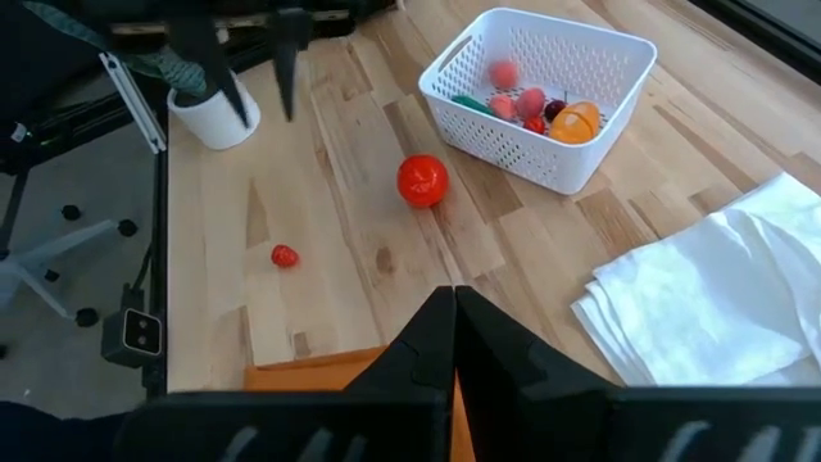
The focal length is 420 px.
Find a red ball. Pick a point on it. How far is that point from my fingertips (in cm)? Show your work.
Where the fingertips would meet: at (459, 302), depth ≈ 10.9 cm
Red ball: at (422, 180), depth ≈ 42.6 cm
Ahead = object depth - fingertip depth = 42.6 - 10.9 = 31.7 cm
Right of the fingertips ≈ -0.7 cm
Down from the fingertips ≈ -7.1 cm
Straight-line distance = √(ahead² + right² + down²) = √(31.7² + (-0.7)² + (-7.1)²) = 32.5 cm
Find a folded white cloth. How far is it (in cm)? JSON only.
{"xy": [706, 295], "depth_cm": 33.3}
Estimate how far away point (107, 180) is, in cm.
203.7
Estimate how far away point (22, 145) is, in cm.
66.6
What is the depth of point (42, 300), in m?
1.704
